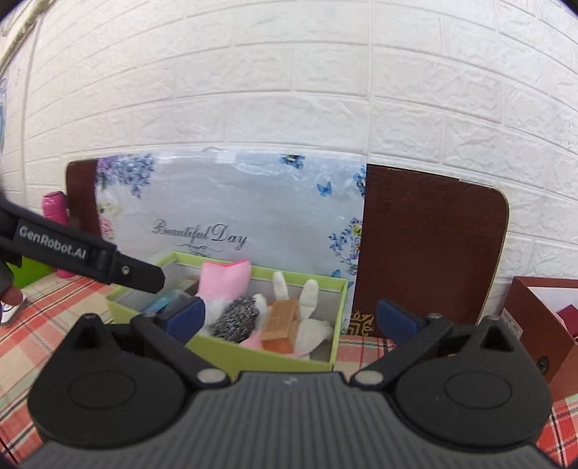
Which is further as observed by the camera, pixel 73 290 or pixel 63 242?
pixel 73 290

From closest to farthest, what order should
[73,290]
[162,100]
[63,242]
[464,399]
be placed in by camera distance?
[464,399] < [63,242] < [162,100] < [73,290]

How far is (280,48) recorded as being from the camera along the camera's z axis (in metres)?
0.308

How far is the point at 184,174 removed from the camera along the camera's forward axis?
0.372 m

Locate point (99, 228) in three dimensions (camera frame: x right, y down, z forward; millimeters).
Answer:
(-394, -14, 455)

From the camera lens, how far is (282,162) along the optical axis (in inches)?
13.22

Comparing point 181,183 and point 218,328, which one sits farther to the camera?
point 181,183

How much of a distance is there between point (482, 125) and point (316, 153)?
241 millimetres

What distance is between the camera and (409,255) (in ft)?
1.077

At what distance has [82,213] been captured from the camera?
1.529ft

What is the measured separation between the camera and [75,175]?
451 mm

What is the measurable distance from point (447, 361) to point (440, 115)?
1.106 feet

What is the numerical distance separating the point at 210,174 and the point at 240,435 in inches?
14.20

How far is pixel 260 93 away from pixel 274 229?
192mm

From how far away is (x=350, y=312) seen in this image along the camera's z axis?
0.373 m

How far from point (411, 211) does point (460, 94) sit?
181 millimetres

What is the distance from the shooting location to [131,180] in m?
0.398

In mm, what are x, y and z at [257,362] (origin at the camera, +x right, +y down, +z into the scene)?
(-30, 118, 226)

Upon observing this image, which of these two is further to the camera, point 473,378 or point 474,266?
point 474,266

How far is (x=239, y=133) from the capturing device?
360 mm

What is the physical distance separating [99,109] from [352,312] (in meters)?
0.611

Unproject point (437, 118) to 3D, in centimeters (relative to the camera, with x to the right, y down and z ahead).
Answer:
(19.2, -15.2, 29.0)

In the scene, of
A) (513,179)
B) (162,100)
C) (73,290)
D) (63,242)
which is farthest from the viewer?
(73,290)
